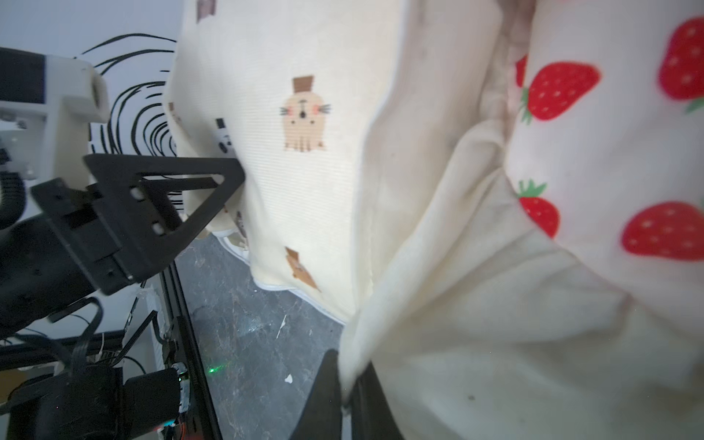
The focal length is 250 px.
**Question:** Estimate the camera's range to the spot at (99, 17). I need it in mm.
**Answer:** 333

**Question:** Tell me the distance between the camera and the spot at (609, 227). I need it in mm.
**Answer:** 76

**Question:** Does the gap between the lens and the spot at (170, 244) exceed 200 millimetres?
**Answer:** no

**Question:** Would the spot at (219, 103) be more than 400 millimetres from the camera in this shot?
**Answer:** no

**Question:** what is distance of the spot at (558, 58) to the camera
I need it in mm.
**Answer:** 77

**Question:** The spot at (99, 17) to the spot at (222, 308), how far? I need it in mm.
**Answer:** 404

